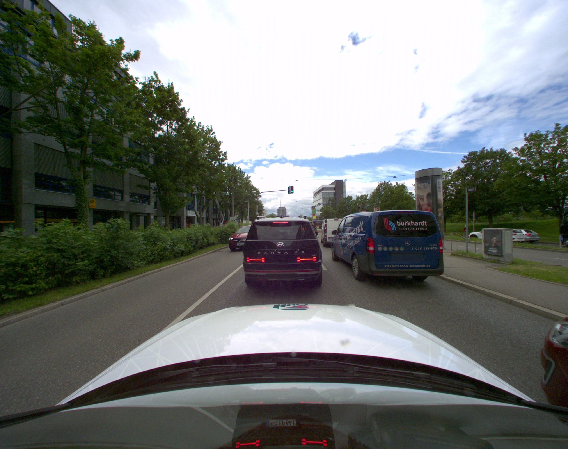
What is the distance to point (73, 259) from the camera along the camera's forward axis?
5.49m

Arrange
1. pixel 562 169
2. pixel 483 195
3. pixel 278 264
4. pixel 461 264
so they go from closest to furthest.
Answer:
pixel 278 264, pixel 461 264, pixel 562 169, pixel 483 195

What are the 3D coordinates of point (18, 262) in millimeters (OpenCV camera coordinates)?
(-5740, 825, 4525)

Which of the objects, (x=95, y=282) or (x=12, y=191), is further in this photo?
(x=12, y=191)

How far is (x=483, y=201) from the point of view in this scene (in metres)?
30.7

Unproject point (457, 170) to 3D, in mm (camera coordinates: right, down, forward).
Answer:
(26059, -8010, 32657)

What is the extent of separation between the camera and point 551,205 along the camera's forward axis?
72.4 feet

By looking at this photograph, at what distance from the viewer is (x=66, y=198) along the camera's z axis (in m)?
14.7

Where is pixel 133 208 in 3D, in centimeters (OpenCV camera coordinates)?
(-1528, -145, 2106)

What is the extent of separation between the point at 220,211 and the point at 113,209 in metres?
23.7

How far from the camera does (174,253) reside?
394 inches

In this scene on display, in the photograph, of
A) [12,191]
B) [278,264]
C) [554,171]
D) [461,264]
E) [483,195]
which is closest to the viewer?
[278,264]

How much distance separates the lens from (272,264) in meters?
4.44

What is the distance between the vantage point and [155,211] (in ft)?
96.9

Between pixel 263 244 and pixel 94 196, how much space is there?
19872 millimetres

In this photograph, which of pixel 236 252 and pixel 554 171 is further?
pixel 554 171

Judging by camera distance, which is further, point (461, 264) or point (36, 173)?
point (36, 173)

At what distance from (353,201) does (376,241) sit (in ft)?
208

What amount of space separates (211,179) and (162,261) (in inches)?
729

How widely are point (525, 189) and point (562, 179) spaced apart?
15.1 ft

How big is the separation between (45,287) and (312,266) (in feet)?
20.2

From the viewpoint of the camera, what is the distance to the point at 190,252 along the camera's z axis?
12.1 m

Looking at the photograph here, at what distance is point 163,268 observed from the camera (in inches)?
323
